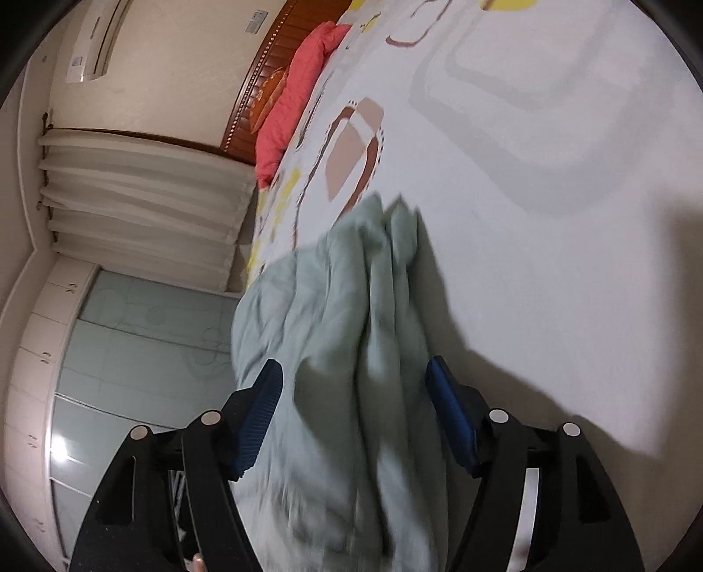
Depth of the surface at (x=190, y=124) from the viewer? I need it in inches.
48.9 inches
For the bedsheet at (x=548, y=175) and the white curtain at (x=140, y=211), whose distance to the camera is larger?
the white curtain
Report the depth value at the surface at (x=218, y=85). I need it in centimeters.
110.2 centimeters
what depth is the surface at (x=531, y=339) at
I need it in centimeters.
8.4 centimeters
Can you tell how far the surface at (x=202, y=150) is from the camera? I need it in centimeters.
137.4 centimeters
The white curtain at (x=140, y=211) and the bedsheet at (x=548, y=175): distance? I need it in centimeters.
224.6 centimeters
